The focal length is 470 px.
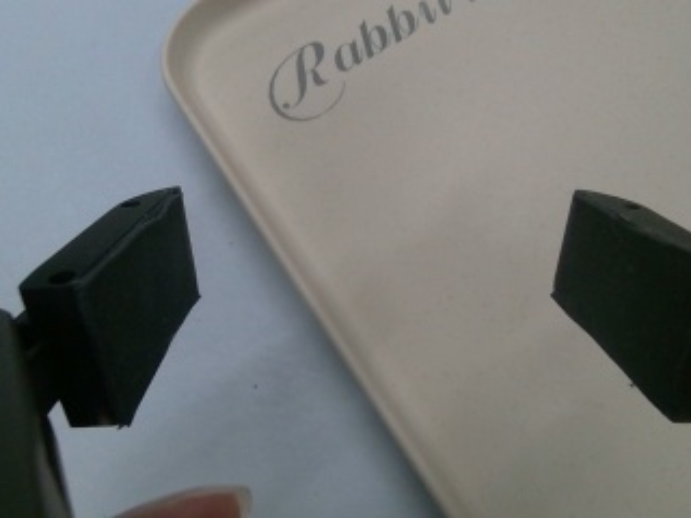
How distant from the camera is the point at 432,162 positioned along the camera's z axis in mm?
167

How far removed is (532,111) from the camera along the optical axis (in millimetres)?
172

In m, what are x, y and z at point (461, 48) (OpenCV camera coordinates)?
(0.045, -0.083, 0.183)

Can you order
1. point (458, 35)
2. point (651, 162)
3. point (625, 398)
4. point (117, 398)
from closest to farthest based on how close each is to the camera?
point (117, 398), point (625, 398), point (651, 162), point (458, 35)

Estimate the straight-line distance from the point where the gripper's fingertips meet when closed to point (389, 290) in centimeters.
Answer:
4.9

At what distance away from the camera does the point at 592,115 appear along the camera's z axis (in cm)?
17.0

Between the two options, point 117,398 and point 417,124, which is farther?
point 417,124

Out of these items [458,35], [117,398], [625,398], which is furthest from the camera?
[458,35]

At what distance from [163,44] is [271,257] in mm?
95

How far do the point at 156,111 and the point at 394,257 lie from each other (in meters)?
0.11

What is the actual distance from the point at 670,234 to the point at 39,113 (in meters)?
0.21

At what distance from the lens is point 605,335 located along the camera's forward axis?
8.9 centimetres

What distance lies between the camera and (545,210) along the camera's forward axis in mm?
159

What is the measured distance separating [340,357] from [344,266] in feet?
0.10

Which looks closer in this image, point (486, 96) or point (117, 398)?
point (117, 398)

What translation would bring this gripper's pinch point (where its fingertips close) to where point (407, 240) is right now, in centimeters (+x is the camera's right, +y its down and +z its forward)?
(1.5, -0.2, 5.1)

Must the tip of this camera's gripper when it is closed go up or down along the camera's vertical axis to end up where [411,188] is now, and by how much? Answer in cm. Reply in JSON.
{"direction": "up", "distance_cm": 2.0}

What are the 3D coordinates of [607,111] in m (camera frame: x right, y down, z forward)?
(0.097, -0.054, 0.170)

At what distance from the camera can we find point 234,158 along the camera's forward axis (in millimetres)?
172

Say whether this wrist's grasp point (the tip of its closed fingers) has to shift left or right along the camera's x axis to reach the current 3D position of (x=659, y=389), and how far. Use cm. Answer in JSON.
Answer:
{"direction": "right", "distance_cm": 4.6}

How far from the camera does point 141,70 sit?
19.1cm

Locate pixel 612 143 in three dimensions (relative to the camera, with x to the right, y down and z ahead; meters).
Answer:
(0.096, -0.041, 0.166)

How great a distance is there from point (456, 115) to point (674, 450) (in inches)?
5.02

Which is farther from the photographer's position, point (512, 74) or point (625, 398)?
point (512, 74)

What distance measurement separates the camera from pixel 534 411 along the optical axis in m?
0.14

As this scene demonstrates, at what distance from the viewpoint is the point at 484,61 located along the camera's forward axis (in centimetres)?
18.0
